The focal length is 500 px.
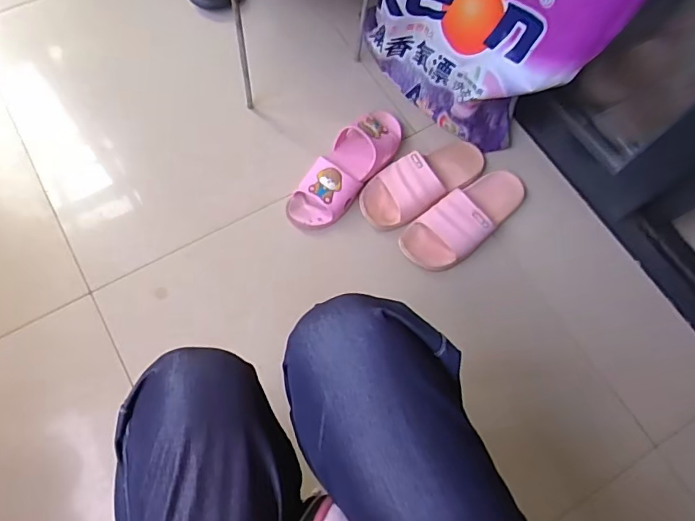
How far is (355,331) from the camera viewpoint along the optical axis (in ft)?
1.075

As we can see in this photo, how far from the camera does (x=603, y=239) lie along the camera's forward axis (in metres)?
0.833

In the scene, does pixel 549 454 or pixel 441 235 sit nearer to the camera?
pixel 549 454

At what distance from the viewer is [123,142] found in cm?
82.0

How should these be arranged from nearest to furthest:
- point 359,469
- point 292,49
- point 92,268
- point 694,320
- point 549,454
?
1. point 359,469
2. point 549,454
3. point 92,268
4. point 694,320
5. point 292,49

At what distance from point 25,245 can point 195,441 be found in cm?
63.0

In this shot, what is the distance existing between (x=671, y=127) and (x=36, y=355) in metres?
0.960

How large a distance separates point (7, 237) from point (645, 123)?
1020mm

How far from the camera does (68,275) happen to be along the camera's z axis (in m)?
0.748

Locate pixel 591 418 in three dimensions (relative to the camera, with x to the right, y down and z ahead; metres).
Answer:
(0.386, 0.251, 0.825)

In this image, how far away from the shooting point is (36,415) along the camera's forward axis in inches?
27.38

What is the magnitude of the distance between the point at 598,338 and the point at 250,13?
853 mm

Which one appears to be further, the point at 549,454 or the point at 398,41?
the point at 398,41

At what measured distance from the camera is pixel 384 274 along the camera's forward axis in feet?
2.716

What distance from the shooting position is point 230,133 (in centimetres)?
82.7

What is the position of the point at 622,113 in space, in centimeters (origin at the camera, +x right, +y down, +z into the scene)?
(46.2, -24.8, 87.9)

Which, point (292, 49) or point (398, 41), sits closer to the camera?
point (398, 41)

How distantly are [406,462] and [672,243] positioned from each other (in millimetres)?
724

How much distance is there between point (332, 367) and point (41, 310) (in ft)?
2.013

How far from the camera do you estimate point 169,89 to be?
826 mm

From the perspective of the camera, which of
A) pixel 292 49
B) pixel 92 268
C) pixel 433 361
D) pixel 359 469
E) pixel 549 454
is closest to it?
pixel 359 469

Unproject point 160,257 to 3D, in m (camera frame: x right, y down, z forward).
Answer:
(-0.302, -0.005, 0.778)

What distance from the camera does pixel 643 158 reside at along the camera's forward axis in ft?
2.493
